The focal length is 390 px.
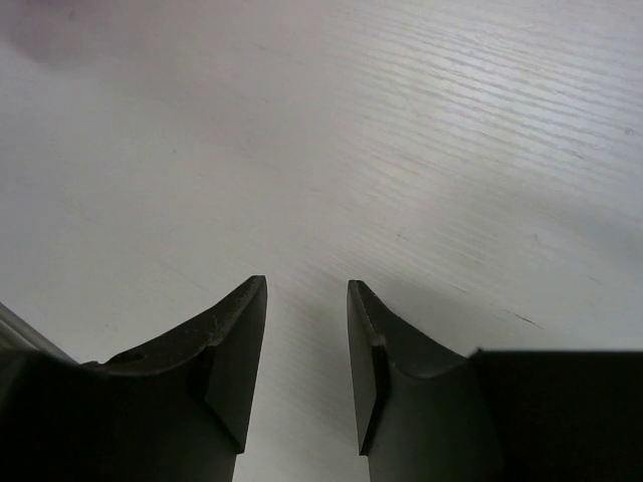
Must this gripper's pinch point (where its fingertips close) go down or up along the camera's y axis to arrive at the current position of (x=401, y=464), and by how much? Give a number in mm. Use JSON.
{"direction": "down", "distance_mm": 21}

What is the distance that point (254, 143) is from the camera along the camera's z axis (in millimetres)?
199

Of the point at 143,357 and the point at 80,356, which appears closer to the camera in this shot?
the point at 143,357

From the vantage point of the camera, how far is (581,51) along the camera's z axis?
0.484 ft

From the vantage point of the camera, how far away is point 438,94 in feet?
0.547

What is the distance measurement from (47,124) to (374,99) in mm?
219

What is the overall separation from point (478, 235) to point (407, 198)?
1.33 inches

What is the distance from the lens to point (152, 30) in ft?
0.725

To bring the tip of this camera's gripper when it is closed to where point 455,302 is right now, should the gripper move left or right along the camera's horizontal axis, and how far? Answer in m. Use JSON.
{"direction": "right", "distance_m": 0.064}

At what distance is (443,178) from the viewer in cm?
16.8

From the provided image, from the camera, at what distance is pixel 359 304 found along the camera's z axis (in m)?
0.115

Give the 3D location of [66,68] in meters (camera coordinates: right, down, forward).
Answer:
(-0.162, -0.113, 0.247)

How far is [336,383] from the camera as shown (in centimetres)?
19.1

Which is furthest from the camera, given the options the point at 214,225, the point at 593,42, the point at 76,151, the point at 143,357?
the point at 76,151

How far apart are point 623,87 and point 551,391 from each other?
16.0 centimetres

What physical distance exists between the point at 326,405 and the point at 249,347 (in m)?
0.092

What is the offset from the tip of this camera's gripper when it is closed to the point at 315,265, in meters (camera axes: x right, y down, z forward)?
(0.003, -0.008, 0.042)

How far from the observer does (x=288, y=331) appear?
0.199m

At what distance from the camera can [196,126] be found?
0.697ft

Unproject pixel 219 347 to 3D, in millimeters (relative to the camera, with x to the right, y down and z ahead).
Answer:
(-22, 22, 85)

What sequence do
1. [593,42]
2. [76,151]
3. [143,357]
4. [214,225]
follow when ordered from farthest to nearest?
[76,151]
[214,225]
[593,42]
[143,357]

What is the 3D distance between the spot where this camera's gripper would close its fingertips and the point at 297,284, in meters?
0.046

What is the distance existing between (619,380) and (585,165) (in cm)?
14.4

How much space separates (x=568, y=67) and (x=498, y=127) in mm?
32

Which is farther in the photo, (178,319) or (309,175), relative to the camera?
(178,319)

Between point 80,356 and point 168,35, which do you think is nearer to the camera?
point 168,35

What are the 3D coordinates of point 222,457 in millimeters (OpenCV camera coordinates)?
(-23, 48, 89)
